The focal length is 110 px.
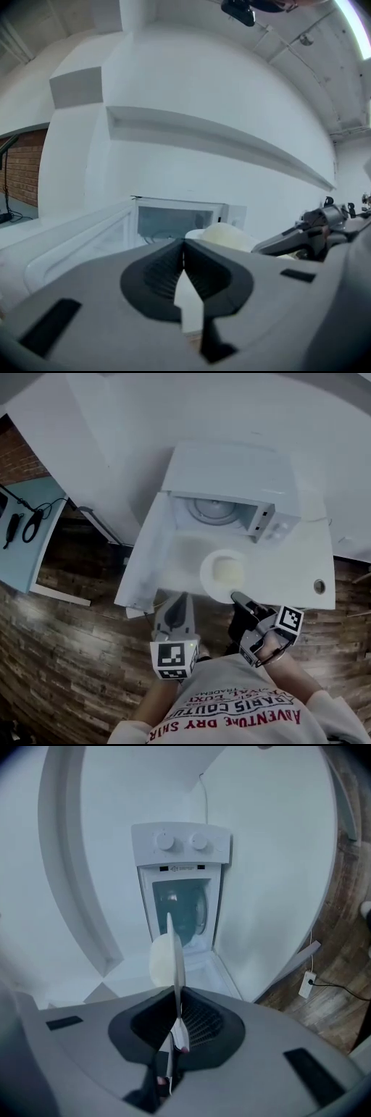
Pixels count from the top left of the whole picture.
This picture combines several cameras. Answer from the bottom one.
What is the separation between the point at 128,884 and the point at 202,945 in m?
0.500

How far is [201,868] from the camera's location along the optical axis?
0.912 ft

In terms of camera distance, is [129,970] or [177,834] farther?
[129,970]

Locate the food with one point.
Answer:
[158, 960]

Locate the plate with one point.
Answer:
[169,946]

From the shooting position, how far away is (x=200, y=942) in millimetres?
469

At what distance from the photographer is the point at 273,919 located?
18.9 cm

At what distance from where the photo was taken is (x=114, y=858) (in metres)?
0.439

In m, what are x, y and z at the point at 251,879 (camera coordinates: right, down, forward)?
(0.157, -0.123, 0.223)

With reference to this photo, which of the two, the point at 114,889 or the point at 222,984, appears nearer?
the point at 222,984

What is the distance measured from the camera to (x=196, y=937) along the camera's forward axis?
52.2 cm

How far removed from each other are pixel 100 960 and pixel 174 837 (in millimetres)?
873

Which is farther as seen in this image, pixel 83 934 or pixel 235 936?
pixel 83 934

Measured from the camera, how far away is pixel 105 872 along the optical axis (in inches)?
18.18

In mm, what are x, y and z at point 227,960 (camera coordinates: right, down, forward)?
(156, 110, 388)

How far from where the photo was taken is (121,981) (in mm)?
670

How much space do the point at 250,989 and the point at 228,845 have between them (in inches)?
16.07

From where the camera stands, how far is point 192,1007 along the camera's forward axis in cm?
8.7

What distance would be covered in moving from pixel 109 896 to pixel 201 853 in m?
0.560
